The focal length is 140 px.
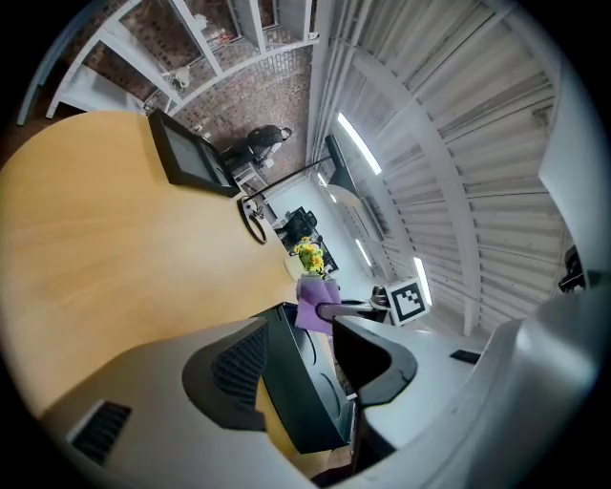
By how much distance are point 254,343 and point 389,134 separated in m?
3.073

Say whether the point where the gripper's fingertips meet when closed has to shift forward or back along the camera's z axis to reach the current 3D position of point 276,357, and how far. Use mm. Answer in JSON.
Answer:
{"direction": "forward", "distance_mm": 67}

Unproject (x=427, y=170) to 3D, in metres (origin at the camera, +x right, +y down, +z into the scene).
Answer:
(1.905, -1.125, 1.736)

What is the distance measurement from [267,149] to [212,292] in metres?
2.789

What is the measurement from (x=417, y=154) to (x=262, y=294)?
2756 mm

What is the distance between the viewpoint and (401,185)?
2498 millimetres

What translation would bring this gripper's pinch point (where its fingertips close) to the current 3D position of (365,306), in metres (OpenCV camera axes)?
(0.097, 0.060, 0.122)

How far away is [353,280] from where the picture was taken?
4988mm

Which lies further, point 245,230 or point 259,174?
point 259,174

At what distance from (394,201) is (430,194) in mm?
1055

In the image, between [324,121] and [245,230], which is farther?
[324,121]

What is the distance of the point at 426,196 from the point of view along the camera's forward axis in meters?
2.044

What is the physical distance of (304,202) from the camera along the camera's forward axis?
5.116 m

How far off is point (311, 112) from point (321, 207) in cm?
304.0

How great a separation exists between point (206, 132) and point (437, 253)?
16.082 ft

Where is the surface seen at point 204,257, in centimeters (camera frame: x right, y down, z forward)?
(-18.0, 2.8, 22.7)

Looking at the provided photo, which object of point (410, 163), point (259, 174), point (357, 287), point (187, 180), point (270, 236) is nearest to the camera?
point (187, 180)

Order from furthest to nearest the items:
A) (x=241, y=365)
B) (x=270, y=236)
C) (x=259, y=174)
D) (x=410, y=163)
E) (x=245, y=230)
(x=259, y=174), (x=410, y=163), (x=270, y=236), (x=245, y=230), (x=241, y=365)

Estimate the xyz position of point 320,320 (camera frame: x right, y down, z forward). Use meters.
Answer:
(0.027, 0.144, 0.245)

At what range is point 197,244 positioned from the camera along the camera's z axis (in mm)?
224

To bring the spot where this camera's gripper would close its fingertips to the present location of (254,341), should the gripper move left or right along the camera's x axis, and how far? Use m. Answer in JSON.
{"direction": "left", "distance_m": 0.043}

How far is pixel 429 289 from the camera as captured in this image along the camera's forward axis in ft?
7.240

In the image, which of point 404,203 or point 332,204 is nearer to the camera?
point 404,203

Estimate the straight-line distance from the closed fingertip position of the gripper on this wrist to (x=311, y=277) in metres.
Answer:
0.154

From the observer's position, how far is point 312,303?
10.21 inches

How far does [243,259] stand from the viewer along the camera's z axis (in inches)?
14.23

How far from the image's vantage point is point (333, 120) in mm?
2841
